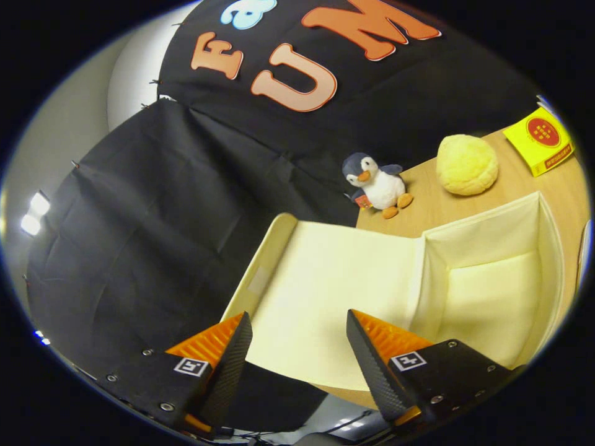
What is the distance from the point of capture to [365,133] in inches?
27.56

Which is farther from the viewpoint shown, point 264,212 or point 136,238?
point 264,212

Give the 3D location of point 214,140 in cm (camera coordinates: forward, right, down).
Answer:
(90.9, -42.5, -48.9)

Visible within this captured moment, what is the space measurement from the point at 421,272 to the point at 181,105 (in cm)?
133.3

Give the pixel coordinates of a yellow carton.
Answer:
[539,142]

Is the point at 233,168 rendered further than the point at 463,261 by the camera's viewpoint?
Yes

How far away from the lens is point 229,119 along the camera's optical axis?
2.913ft

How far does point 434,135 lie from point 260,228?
84.6 centimetres

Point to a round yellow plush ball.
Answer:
(467, 164)

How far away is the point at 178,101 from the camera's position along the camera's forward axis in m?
0.83

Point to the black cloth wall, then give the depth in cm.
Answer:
(157, 235), 66.7 cm

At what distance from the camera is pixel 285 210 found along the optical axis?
101.4 centimetres

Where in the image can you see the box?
[551,248]

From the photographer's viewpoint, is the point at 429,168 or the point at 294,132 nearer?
the point at 429,168

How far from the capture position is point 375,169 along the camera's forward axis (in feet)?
1.71

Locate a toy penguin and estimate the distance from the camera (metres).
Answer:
(379, 183), 0.539 metres

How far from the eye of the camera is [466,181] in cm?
31.4

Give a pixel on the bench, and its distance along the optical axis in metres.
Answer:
(431,207), 0.468 metres

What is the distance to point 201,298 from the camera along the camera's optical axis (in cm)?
67.1

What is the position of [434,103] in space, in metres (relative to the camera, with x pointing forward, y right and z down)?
(0.427, 0.444, -0.453)

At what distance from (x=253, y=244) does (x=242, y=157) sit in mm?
490

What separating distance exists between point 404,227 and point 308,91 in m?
0.64

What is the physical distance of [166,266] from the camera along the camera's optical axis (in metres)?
0.65
